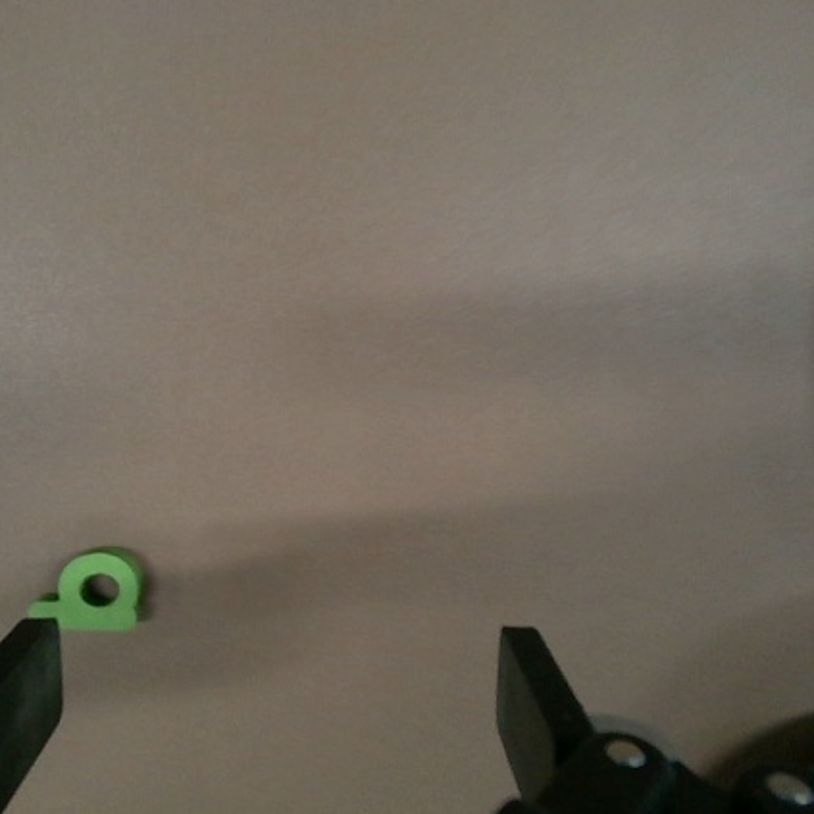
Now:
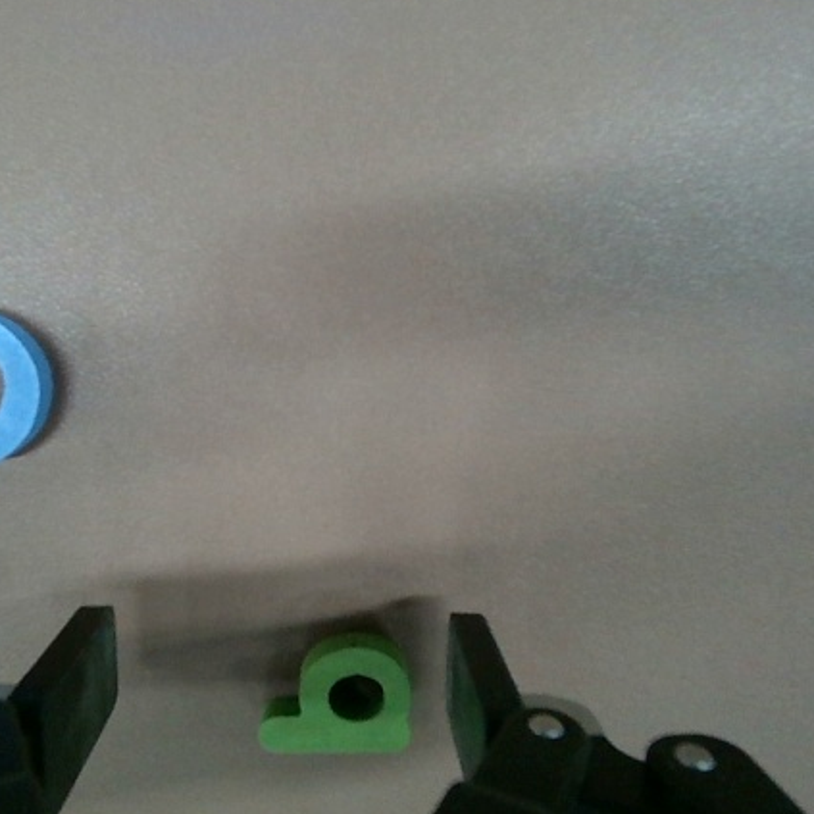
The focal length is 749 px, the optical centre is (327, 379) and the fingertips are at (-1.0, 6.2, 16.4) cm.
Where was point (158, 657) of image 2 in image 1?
out of view
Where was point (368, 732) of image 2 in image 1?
[105, 614]
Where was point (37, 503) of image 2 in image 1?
out of view
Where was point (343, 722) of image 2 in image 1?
[88, 607]
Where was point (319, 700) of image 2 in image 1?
[72, 590]
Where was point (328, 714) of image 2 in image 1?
[78, 601]
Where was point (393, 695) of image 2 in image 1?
[125, 589]
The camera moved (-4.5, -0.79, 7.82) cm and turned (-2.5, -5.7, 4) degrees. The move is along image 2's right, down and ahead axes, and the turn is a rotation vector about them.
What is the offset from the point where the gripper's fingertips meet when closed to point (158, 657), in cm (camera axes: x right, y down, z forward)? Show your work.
In image 1: out of view, so can't triangulate
Depth by eye ≈ 16.4 cm
Right of the camera = (x − centre x) × depth / focal length = (158 − 327) × 16.4 / 749 = -3.7 cm
Down from the camera = (y − centre y) × depth / focal length = (657 − 379) × 16.4 / 749 = 6.1 cm
Offset = (right, down, depth) − fingertips = (-3.7, 6.1, 16.4) − (-1.0, 6.2, 16.4) = (-2.7, -0.1, 0.0) cm
Is that point where the fingertips would close? maybe
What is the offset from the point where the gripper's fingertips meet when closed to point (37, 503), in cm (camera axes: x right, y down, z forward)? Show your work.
In image 1: out of view, so can't triangulate
Depth by eye ≈ 16.0 cm
Right of the camera = (x − centre x) × depth / focal length = (37 − 327) × 16.0 / 749 = -6.2 cm
Down from the camera = (y − centre y) × depth / focal length = (503 − 379) × 16.0 / 749 = 2.6 cm
Offset = (right, down, depth) − fingertips = (-6.2, 2.6, 16.0) − (-1.0, 6.2, 16.4) = (-5.2, -3.6, -0.4) cm
Is that point where the fingertips would close? no
